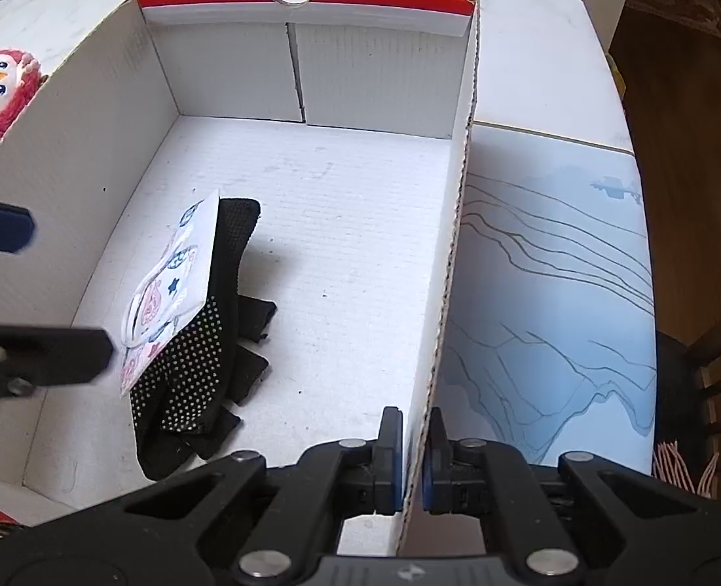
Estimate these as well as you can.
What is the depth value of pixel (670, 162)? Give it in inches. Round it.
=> It's 50 inches away.
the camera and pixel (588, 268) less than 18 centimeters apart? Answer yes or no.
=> No.
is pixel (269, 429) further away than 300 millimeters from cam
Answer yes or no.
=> No.
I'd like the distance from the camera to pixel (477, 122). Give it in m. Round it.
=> It's roughly 0.31 meters from the lens.
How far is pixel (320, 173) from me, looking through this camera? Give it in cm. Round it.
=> Roughly 29 centimeters from the viewpoint.
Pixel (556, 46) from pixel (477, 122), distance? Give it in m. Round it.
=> Close to 0.14 meters.
